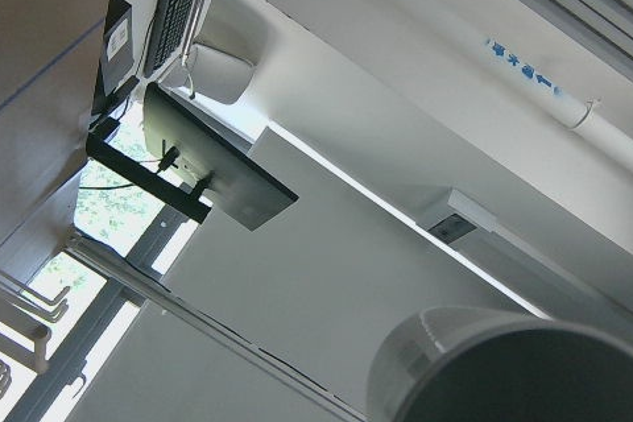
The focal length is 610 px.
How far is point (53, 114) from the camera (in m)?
0.80
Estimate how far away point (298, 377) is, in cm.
140.1
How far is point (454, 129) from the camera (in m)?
2.44
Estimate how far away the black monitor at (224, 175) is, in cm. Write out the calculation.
Physical size ≈ 31.0 cm
Edges: (144, 111), (274, 215)
Apparent size = √((274 − 144)² + (215 − 111)²) = 166 px
Distance = focal length × physical size / apparent size = 610 × 31.0 / 166 = 113.9 cm
